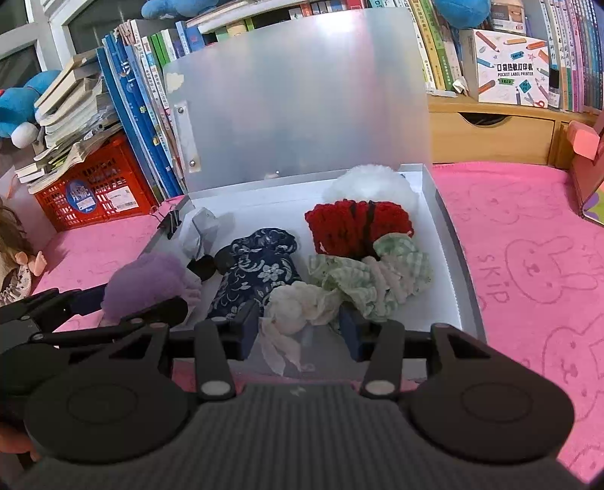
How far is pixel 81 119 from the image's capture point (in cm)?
30.7

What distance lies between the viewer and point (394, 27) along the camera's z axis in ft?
0.744

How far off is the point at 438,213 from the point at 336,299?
0.490ft

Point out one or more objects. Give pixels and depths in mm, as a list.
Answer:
- navy floral cloth [257, 268]: 214 mm
- open translucent box [446, 226]: 216 mm
- green checked cloth [400, 271]: 180 mm
- cream cloth [298, 305]: 144 mm

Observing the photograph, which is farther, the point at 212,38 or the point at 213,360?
the point at 212,38

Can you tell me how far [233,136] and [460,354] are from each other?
1.078 feet

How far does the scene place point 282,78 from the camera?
28.2 centimetres

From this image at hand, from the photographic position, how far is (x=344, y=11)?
22.8 cm

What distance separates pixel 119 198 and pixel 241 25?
341 mm

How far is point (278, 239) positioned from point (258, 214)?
0.262 feet

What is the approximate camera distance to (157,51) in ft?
0.945

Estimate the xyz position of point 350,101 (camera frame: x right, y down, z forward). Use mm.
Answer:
(56, -153, 280)

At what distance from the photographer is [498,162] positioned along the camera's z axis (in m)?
0.294

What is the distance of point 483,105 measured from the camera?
10.36 inches

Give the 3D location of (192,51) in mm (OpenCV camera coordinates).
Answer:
(-142, -252, 293)

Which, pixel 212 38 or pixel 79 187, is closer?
pixel 212 38

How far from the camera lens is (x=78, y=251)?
394 mm

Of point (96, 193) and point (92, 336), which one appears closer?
point (92, 336)
